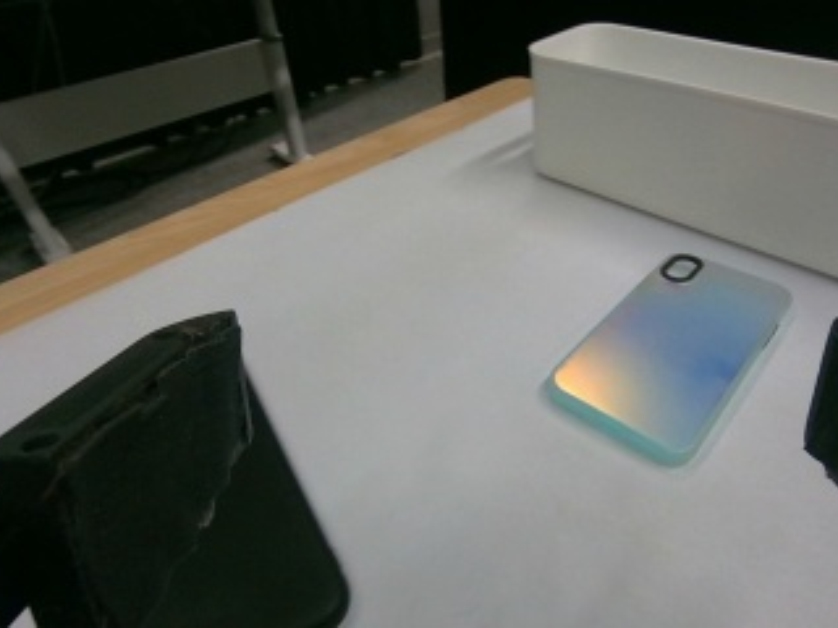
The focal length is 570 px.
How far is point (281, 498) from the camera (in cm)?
22.6
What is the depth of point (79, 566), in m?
0.06
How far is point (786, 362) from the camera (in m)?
0.29
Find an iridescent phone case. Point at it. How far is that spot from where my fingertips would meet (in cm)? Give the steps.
Where the fingertips would meet: pixel (522, 352), depth ≈ 11.4 cm
Iridescent phone case: pixel (671, 354), depth ≈ 28.8 cm
Ahead = object depth − fingertip depth = 28.8 − 11.4 = 17.4 cm
Right of the fingertips ≈ 9.0 cm
Down from the fingertips ≈ 1.3 cm
Straight-line distance = √(ahead² + right² + down²) = √(17.4² + 9.0² + 1.3²) = 19.6 cm
